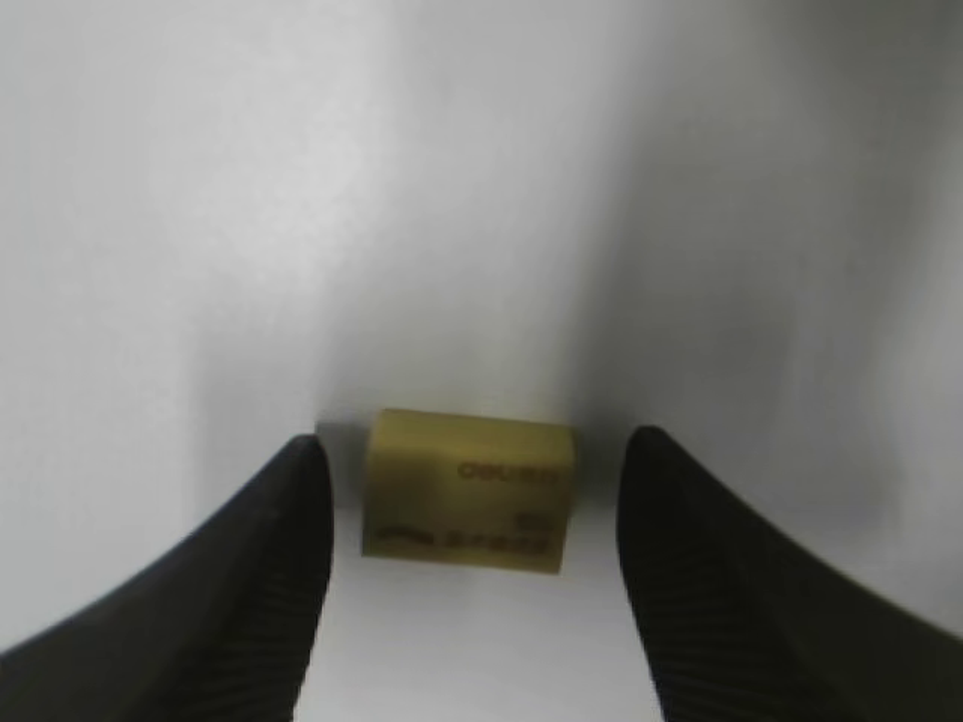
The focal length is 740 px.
gap between jaw tips and the yellow eraser? [inches] 0.5 inches.
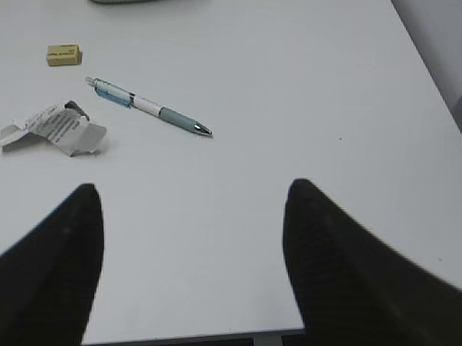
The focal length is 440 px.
gap between jaw tips and the paper at (52, 129)? [inches] 11.9 inches.
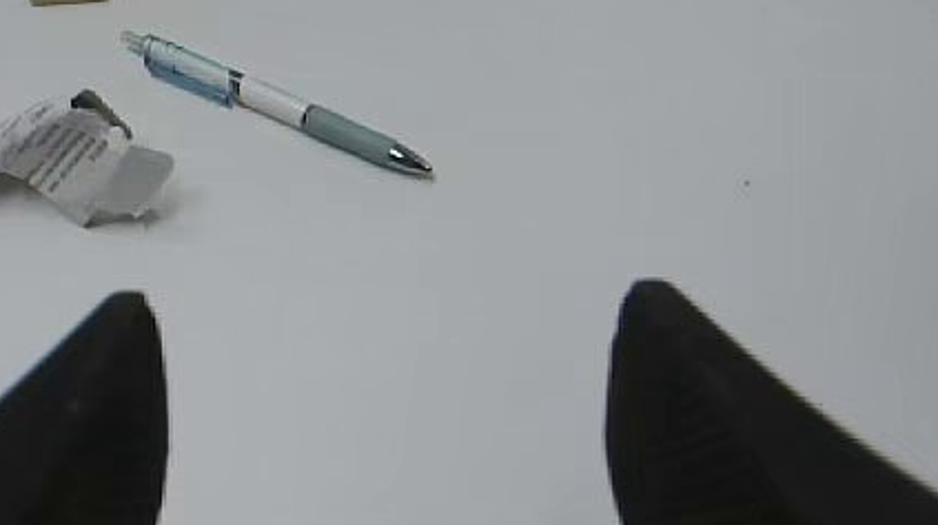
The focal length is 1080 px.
gap between jaw tips and the blue pen at (276, 103)? [inches] 12.6 inches.
